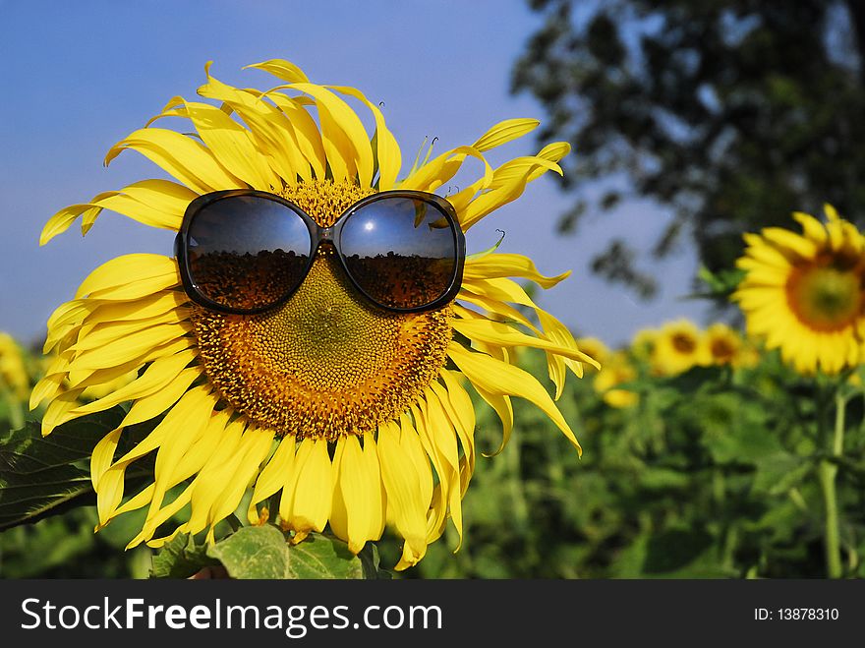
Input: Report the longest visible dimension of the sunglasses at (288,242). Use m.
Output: It's about 0.143 meters long.
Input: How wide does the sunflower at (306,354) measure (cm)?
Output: Looks like 25.9 centimeters.
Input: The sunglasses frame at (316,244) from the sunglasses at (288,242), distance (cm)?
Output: Straight line: 1.4 centimeters.
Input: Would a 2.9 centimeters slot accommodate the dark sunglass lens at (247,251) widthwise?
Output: No.
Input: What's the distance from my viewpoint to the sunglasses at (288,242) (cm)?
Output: Roughly 67.4 centimeters from the viewpoint.
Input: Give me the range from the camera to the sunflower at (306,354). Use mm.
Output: It's 695 millimeters away.
